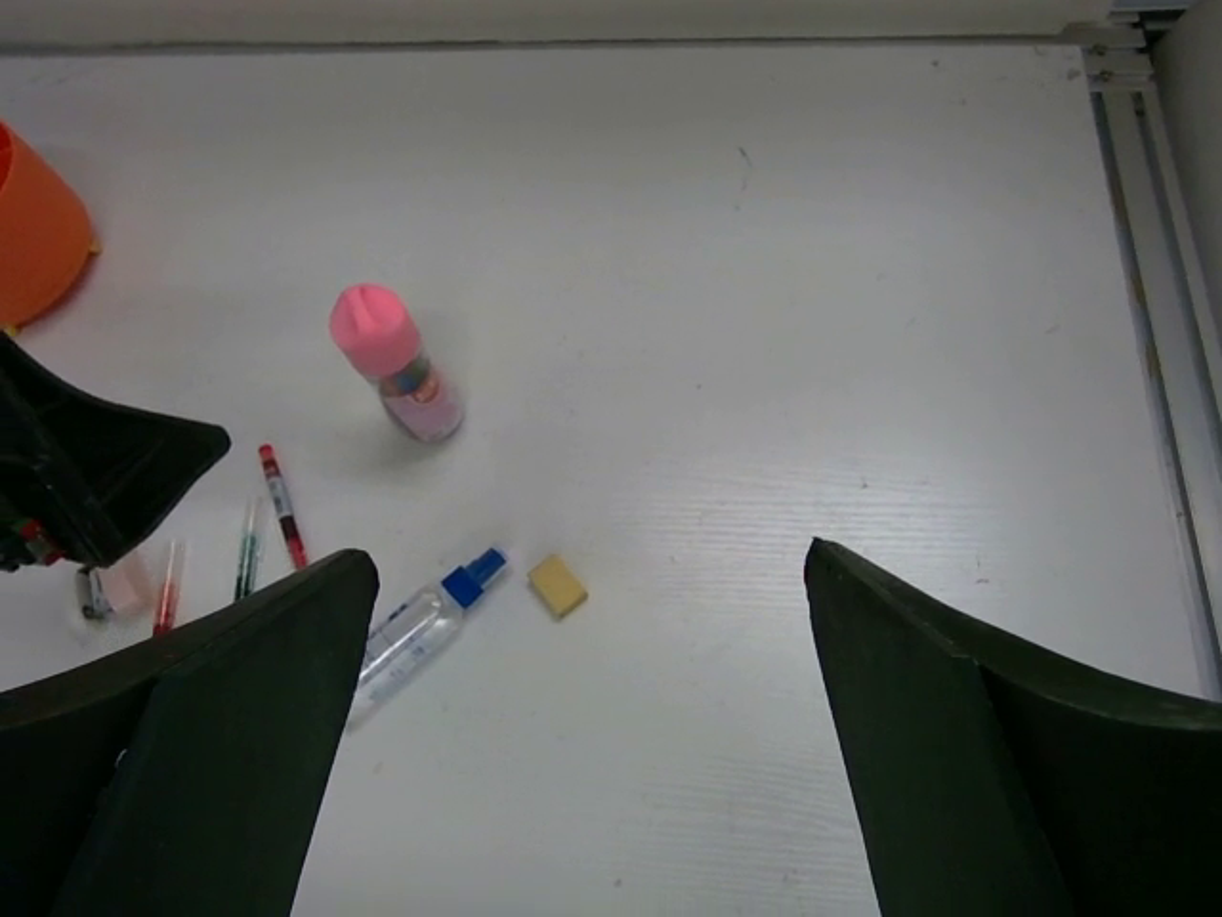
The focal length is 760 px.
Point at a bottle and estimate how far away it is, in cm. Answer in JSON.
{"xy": [375, 333], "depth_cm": 39.3}
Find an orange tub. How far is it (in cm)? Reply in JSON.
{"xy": [44, 220], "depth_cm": 53.5}
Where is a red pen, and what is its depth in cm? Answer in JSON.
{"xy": [277, 488], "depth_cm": 49.6}
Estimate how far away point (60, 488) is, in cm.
26.8
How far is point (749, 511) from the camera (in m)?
0.469
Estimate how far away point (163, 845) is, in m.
0.081
